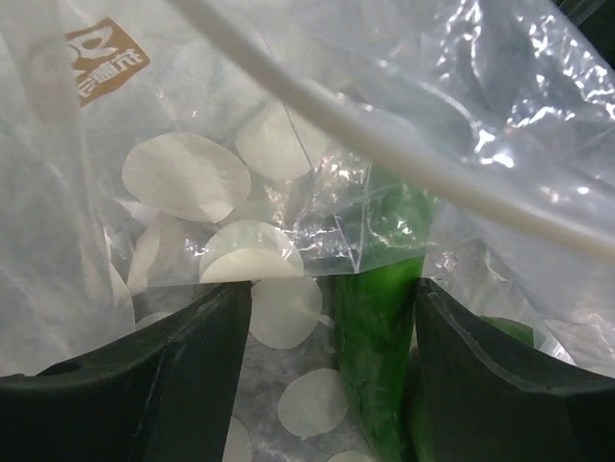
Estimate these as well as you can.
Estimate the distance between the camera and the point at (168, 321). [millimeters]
107
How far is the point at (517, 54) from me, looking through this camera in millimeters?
137
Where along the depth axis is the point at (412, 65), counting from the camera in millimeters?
146
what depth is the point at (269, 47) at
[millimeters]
143
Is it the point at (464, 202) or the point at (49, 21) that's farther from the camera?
point at (464, 202)
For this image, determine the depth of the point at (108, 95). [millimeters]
136
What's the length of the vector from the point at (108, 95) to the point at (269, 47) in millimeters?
50
